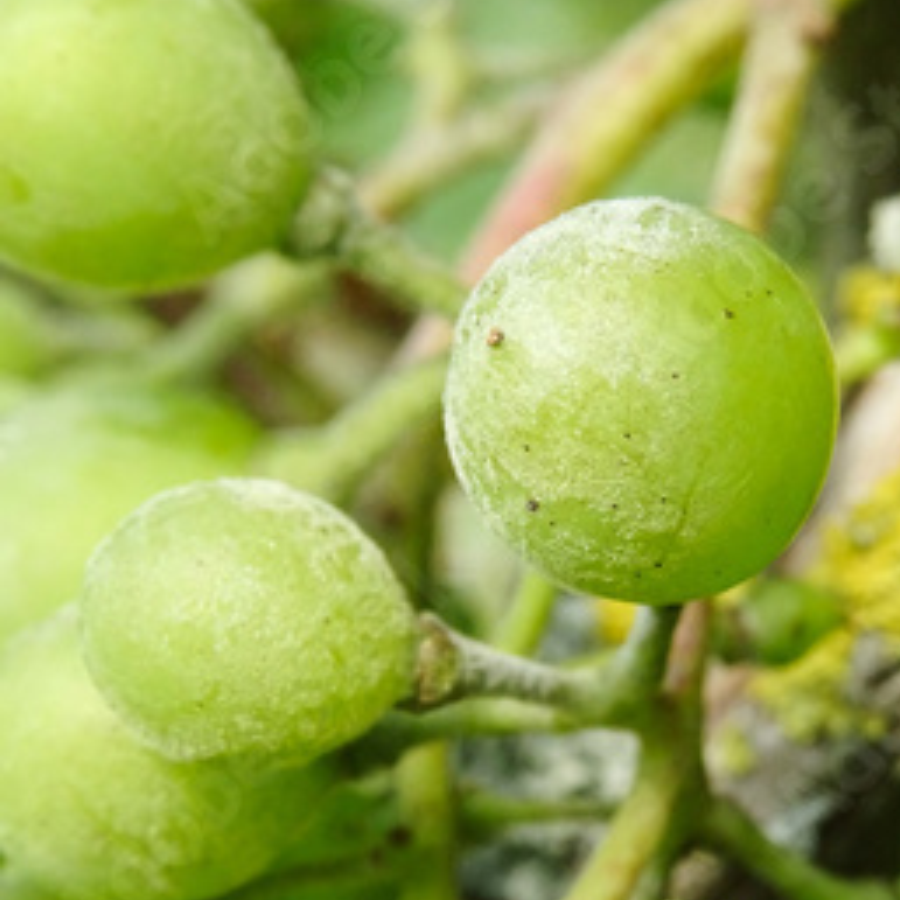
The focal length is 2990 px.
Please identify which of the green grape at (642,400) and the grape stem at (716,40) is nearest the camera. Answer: green grape
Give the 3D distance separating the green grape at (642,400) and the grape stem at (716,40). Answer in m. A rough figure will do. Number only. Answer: 0.04
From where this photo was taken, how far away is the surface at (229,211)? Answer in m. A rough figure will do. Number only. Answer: 0.10
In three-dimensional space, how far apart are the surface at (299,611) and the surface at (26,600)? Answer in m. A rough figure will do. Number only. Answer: 0.02
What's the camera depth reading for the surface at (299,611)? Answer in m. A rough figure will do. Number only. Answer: 0.08
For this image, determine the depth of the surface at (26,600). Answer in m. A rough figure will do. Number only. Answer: 0.10
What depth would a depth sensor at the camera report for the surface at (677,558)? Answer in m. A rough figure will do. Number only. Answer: 0.08
